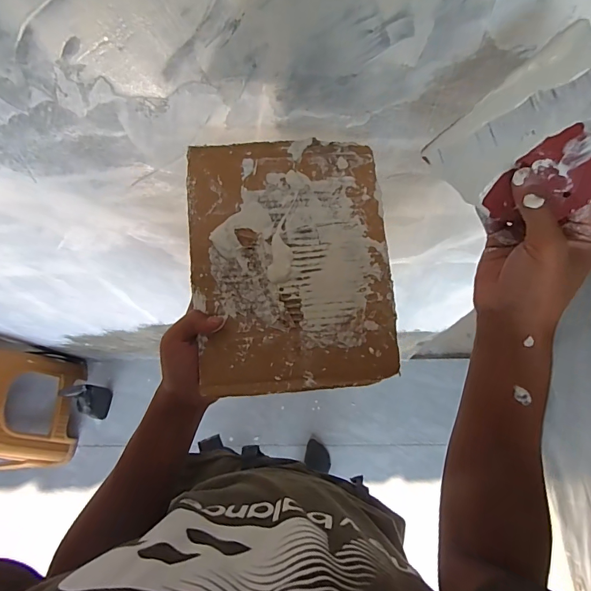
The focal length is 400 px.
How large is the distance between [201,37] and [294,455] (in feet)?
4.413

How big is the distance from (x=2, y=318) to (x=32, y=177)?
0.753 metres

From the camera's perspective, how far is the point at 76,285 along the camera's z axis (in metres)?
0.853

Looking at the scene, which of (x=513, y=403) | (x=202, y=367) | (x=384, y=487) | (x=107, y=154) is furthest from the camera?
(x=384, y=487)

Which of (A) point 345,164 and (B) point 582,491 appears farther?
(B) point 582,491

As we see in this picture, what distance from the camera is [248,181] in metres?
0.385

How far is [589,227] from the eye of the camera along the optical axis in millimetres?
292

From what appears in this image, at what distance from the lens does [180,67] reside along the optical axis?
0.348 m

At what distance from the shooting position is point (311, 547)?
0.304m

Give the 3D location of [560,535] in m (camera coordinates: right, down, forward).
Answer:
(0.778, 0.699, 1.241)

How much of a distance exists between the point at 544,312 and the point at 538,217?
68 millimetres

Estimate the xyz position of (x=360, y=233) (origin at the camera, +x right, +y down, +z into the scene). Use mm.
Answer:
(64, -62, 389)

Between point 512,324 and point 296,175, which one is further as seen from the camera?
point 296,175

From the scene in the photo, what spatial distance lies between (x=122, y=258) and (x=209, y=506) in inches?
18.79

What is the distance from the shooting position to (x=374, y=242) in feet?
1.278

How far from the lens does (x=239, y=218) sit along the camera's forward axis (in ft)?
1.240

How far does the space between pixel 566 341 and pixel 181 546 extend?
108.7 cm

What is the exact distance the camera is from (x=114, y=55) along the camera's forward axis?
333 millimetres

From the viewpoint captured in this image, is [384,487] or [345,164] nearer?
[345,164]

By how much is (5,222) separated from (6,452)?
35.07 inches

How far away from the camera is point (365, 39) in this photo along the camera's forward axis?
32.7 cm

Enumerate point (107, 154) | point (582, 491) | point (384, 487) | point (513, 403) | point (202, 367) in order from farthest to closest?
point (384, 487)
point (582, 491)
point (107, 154)
point (202, 367)
point (513, 403)

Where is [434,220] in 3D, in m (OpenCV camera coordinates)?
(0.205, -0.113, 0.588)
